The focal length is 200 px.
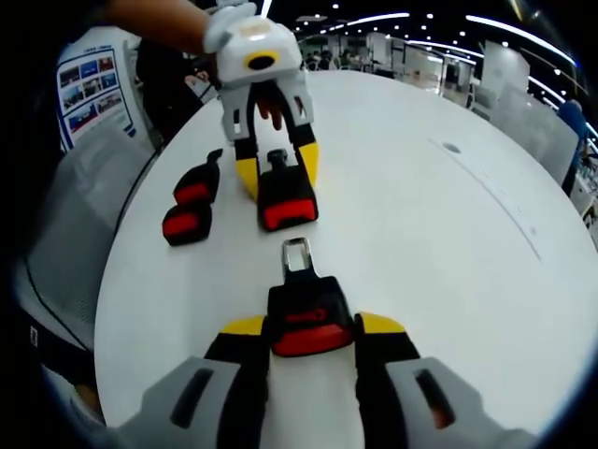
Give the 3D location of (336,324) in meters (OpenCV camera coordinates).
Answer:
(0.017, 0.053, 0.100)

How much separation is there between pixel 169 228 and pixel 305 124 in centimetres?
17.2

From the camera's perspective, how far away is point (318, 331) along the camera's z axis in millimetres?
98

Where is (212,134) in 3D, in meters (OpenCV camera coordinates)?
(-0.219, -0.223, 0.388)

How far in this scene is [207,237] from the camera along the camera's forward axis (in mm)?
184

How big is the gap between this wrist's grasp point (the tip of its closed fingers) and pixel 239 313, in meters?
0.054

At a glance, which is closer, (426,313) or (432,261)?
(426,313)

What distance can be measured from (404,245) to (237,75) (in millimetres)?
213

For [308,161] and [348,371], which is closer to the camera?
[348,371]

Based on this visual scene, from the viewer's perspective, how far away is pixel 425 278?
0.137m

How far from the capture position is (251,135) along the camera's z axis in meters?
0.178

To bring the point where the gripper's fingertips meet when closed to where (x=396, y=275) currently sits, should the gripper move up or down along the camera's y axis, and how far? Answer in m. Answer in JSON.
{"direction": "up", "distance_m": 0.025}

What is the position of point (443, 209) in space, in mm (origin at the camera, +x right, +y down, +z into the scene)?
(154, -23, 182)

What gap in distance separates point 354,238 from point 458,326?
0.120 meters

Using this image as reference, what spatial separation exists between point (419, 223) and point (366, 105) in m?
0.421

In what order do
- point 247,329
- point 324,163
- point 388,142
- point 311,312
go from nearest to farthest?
point 247,329 < point 311,312 < point 324,163 < point 388,142

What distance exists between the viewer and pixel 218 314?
0.436 ft

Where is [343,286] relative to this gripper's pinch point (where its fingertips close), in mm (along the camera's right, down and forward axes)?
(24, -19, 16)

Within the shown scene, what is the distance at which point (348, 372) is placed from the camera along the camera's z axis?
0.101 metres

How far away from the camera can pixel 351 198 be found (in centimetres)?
20.1

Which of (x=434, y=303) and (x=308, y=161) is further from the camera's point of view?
(x=308, y=161)

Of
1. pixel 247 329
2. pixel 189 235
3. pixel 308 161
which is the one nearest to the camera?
pixel 247 329

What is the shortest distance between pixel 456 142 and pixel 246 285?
45.3 centimetres

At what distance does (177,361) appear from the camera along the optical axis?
0.345 feet

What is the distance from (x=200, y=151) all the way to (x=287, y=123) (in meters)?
0.245

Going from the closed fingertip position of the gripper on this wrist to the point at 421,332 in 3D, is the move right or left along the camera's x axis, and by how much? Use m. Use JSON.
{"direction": "right", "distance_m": 0.080}

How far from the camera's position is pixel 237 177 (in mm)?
247
